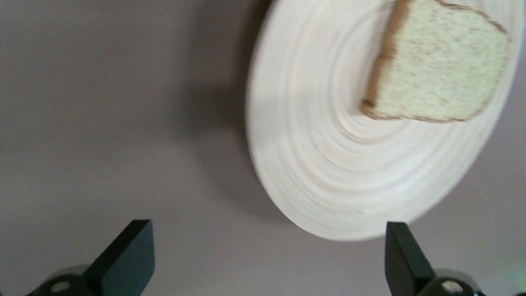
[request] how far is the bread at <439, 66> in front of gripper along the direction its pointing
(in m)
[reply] It's 0.199 meters.
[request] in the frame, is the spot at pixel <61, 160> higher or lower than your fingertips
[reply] In the frame, the spot at pixel <61, 160> appears higher than the fingertips.
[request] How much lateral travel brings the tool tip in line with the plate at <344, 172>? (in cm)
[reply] For the plate at <344, 172>: 5.5 centimeters right.
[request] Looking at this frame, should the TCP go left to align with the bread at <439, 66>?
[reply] no
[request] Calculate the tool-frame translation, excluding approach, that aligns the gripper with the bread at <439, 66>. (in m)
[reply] It's 0.141 meters right and 0.072 meters up in the gripper's frame.
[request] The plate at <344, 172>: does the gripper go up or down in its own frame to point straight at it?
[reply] In the gripper's frame, the vertical direction toward the plate at <344, 172> is down.
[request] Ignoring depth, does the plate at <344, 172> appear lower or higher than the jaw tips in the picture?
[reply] In the picture, the plate at <344, 172> appears higher than the jaw tips.
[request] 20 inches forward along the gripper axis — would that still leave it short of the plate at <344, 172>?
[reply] no
